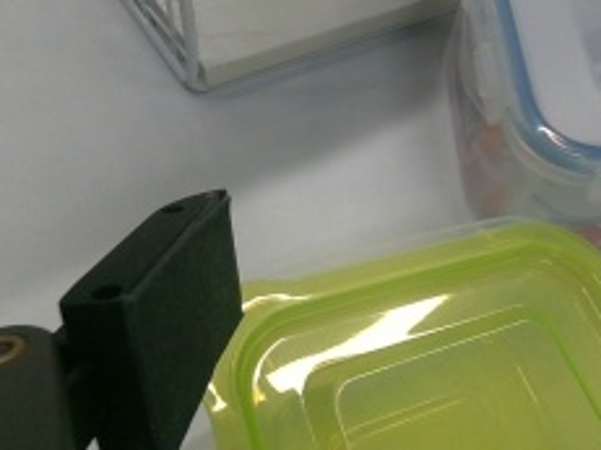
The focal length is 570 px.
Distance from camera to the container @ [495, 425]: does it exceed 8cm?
Yes.
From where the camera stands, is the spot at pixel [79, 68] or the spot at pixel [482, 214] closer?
The spot at pixel [482, 214].
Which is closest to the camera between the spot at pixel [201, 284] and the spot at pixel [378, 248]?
The spot at pixel [201, 284].
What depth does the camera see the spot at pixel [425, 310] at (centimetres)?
Roughly 18.8cm.
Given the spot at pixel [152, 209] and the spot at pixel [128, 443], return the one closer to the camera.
The spot at pixel [128, 443].
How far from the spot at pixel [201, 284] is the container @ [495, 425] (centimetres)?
Roughly 11.9cm.
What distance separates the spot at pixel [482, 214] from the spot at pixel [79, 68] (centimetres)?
Roughly 16.6cm.
